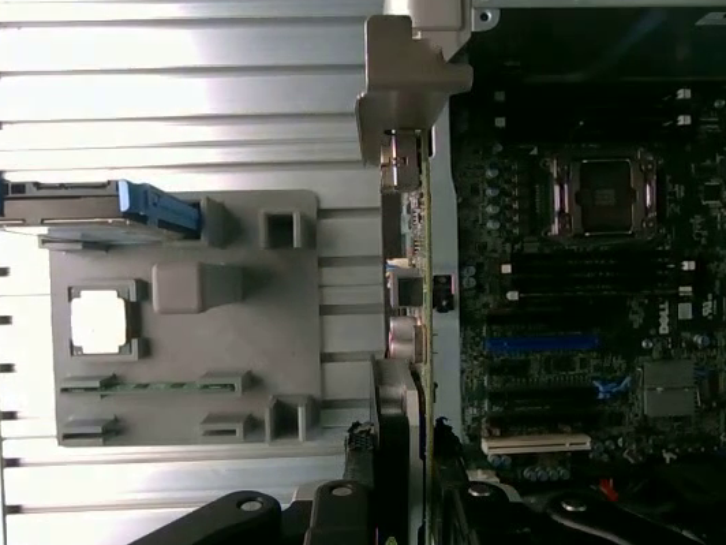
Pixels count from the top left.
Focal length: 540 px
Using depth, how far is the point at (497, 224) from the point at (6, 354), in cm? approx 42 centimetres
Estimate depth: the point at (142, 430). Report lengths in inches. About 17 inches.
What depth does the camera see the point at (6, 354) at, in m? 0.45 metres.
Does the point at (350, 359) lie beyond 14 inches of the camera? Yep
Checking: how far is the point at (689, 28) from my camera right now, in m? It's about 0.33 metres away.
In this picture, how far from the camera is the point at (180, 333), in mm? Roughly 443 millimetres.
